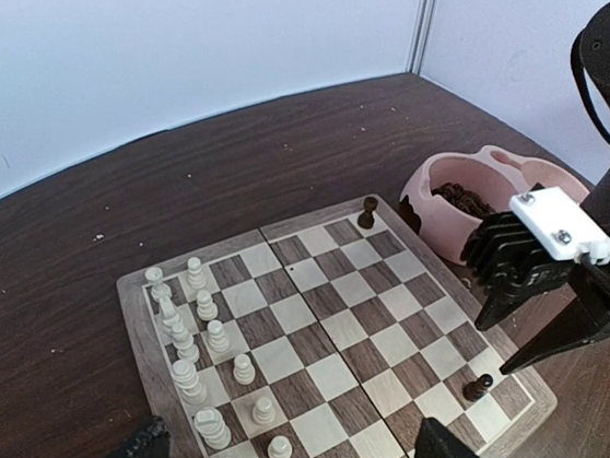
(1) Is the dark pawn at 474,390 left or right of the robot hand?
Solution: right
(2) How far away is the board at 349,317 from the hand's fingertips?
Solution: approximately 20.4 centimetres
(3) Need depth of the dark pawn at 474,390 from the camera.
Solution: approximately 23.5 centimetres
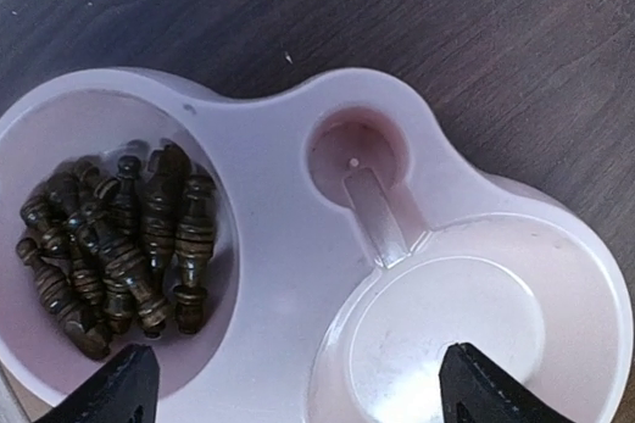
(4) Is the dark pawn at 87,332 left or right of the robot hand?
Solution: left
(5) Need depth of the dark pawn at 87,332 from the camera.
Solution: approximately 15.1 centimetres
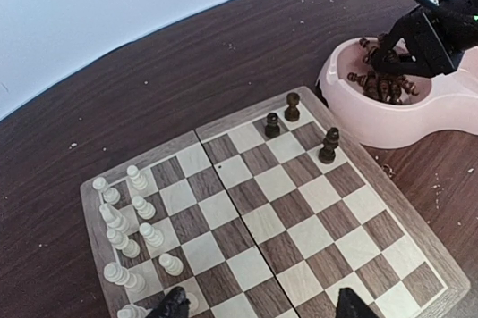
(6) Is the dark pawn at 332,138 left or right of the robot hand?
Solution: right
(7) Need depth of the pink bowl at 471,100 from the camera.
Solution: approximately 30.5 centimetres
